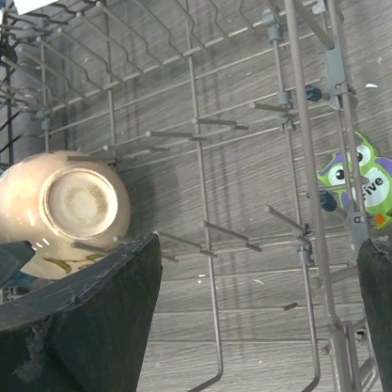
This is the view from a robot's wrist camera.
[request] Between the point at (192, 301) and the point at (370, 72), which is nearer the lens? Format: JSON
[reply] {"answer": "point at (370, 72)"}
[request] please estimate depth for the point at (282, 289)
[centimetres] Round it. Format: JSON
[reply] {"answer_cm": 35}
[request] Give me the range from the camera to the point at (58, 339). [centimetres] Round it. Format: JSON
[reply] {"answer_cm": 8}
